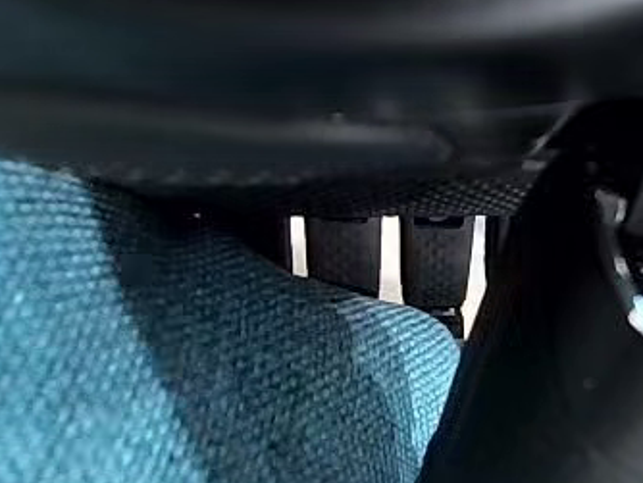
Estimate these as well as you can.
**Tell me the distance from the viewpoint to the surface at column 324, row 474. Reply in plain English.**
Looks like 0.078 m.

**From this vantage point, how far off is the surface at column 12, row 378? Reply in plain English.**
Somewhere near 0.066 m.

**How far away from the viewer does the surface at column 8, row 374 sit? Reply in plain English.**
Approximately 0.066 m.

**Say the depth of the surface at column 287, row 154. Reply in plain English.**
Estimated at 0.065 m.

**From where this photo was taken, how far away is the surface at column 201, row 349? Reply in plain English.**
Depth: 0.074 m.

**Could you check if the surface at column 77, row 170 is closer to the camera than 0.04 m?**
No.

